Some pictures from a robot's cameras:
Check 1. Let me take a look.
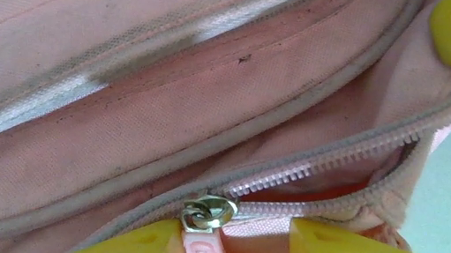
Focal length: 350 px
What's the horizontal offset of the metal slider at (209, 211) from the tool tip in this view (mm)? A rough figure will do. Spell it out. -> left by seven millimetres
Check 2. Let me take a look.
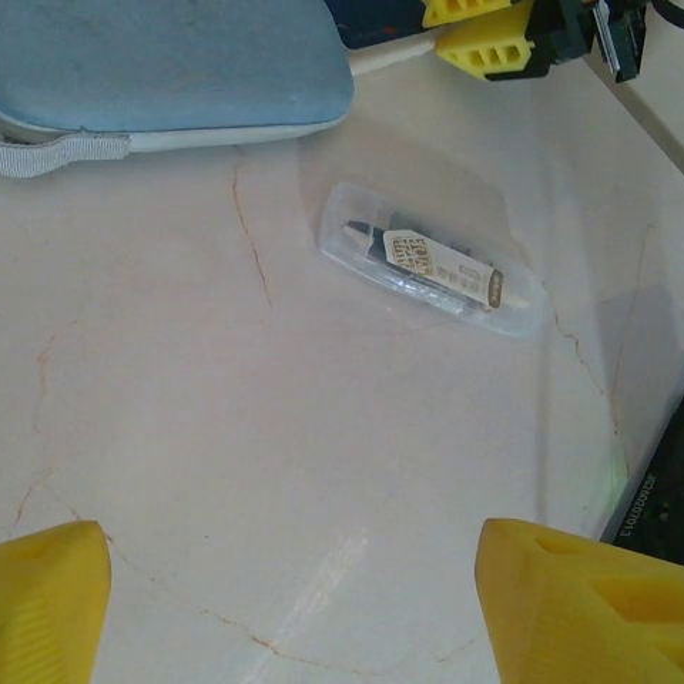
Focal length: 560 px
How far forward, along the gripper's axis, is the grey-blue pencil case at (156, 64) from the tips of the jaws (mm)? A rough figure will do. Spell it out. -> one hundred ninety millimetres
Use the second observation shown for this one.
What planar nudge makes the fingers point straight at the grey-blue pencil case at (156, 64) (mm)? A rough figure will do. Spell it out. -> left by fifty-seven millimetres, then up by seventy-one millimetres
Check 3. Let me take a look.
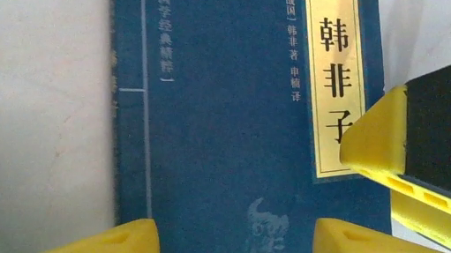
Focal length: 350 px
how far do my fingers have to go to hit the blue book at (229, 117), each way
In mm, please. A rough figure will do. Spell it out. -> left by two millimetres, then up by eight millimetres, then forward by fifty-two millimetres
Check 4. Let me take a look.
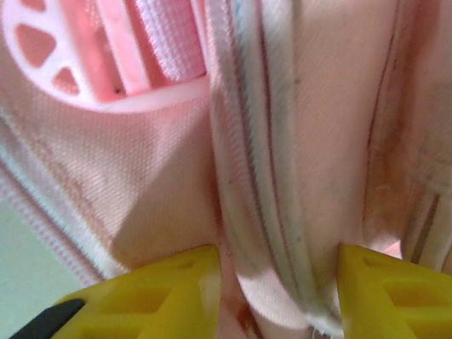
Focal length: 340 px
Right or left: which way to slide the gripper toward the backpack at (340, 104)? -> right
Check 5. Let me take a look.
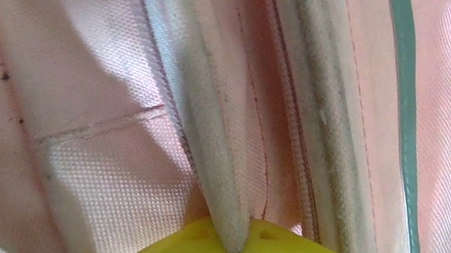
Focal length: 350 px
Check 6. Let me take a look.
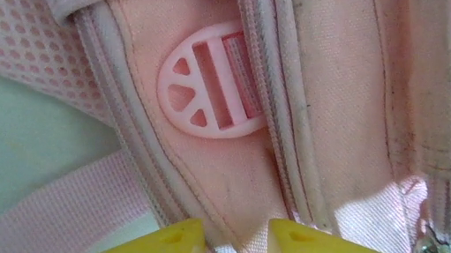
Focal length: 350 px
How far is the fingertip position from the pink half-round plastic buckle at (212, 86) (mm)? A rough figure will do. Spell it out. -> forty-two millimetres
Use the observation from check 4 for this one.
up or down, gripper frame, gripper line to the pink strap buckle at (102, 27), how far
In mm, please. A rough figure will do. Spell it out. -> up by sixty-four millimetres
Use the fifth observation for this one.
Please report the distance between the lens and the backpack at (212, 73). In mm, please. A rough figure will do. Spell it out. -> seventy-one millimetres
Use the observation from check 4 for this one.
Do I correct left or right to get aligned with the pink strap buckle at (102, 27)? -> left
